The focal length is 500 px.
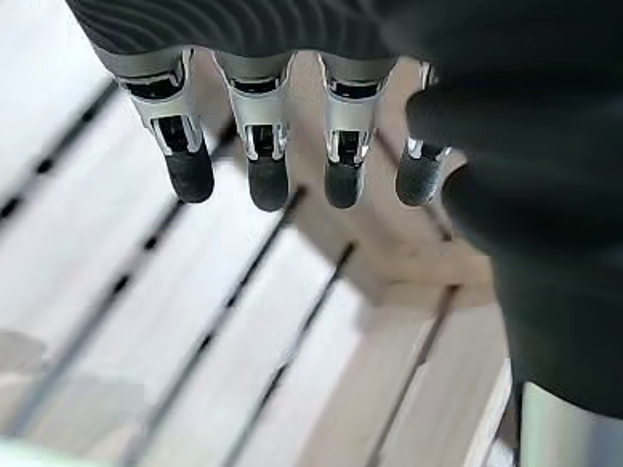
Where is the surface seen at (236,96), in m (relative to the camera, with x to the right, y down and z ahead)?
(-0.021, -0.038, 0.150)

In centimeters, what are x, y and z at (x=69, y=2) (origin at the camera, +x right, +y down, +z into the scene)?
(-3.9, -3.7, 8.8)

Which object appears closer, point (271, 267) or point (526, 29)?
point (526, 29)

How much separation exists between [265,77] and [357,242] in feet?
1.074

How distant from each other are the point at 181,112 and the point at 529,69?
0.351 feet

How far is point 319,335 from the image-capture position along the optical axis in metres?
0.432

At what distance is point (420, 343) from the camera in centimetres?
43.2

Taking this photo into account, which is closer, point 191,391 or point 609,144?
point 609,144

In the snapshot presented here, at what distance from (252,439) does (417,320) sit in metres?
0.180

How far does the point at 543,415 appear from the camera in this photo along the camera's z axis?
0.234ft

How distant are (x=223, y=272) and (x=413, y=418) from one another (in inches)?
7.42

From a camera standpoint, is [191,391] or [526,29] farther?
[191,391]

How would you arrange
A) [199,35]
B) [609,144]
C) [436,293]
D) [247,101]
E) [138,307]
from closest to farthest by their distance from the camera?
[609,144]
[199,35]
[247,101]
[138,307]
[436,293]

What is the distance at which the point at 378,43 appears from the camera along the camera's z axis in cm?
8.5

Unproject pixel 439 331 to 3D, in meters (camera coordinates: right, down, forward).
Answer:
(0.111, 0.086, 0.429)

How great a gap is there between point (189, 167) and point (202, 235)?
207 mm

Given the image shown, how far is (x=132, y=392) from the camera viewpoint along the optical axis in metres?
0.324

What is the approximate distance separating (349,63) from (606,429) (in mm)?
98

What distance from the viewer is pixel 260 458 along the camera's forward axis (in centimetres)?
39.1

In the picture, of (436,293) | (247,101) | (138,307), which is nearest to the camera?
(247,101)

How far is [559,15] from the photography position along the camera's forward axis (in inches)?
1.94

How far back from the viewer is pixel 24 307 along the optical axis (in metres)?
0.285

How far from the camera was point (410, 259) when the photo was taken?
466mm
